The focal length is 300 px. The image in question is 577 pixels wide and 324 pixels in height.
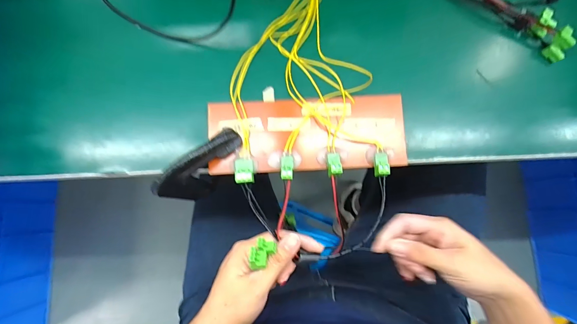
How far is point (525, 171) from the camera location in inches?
38.53

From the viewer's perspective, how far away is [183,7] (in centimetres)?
37.9

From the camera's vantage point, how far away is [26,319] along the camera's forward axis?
893 mm

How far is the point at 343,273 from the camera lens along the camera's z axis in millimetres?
468

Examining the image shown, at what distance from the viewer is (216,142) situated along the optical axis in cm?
27.9

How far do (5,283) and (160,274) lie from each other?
40.6cm

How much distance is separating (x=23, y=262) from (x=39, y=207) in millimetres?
170

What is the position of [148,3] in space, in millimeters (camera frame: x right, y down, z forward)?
(-173, -196, 369)

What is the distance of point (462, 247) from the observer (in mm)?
312

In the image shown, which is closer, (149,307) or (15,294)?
(15,294)

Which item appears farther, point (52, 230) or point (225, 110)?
point (52, 230)

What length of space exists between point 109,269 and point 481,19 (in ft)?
3.945

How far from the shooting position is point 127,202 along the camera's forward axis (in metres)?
1.050

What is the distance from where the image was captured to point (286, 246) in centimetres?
30.2

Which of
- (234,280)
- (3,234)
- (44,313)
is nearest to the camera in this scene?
(234,280)

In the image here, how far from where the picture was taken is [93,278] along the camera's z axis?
1.014 meters

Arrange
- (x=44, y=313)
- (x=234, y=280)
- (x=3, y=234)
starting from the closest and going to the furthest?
(x=234, y=280)
(x=3, y=234)
(x=44, y=313)

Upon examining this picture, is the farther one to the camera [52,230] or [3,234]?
[52,230]

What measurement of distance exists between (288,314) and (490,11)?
0.414 m

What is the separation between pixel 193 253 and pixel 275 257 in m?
0.279

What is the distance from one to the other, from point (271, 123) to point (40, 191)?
102.2cm

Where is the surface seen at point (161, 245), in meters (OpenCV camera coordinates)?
(-0.455, 0.297, 1.066)

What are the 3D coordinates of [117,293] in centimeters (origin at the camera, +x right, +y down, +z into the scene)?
(-58.2, 44.7, 101.7)
